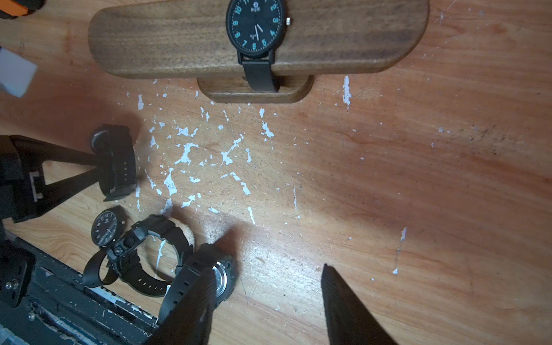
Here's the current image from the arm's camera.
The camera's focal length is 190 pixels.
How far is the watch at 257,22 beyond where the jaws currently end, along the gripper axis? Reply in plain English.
Ignoring sideways offset, the watch at 257,22 is ahead of the fingertips along the gripper's pointing direction by 8.6 cm.
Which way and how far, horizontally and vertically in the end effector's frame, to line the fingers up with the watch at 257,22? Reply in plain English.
The sideways and vertical offset from the gripper's axis to the watch at 257,22 is 0.9 cm to the left and 11.0 cm up.
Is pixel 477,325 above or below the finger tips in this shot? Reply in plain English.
In the shot, pixel 477,325 is below the finger tips.
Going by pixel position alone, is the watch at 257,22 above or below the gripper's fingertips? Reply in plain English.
The watch at 257,22 appears above the gripper's fingertips in the photo.
